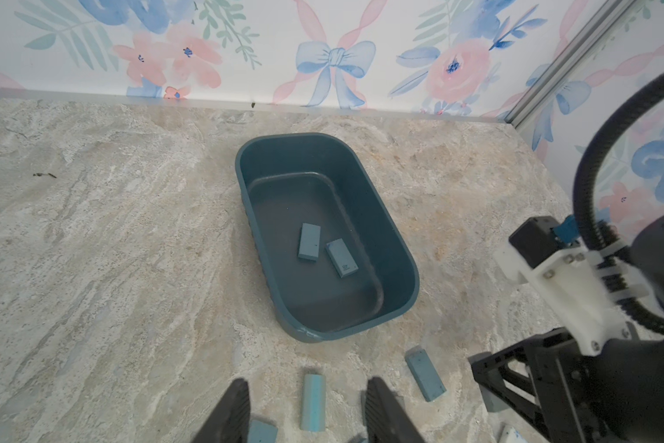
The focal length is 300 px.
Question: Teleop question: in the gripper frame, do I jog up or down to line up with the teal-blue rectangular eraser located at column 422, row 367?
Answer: Down.

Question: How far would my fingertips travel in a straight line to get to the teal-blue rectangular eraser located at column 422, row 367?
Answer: 28.1 cm.

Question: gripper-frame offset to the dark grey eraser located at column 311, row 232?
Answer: Right by 0.2 cm, then down by 9.4 cm, then forward by 26.8 cm.

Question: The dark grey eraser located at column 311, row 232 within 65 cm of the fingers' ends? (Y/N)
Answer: Y.

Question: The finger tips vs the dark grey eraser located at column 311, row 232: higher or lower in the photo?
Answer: Lower.

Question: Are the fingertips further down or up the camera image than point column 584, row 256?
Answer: Down.

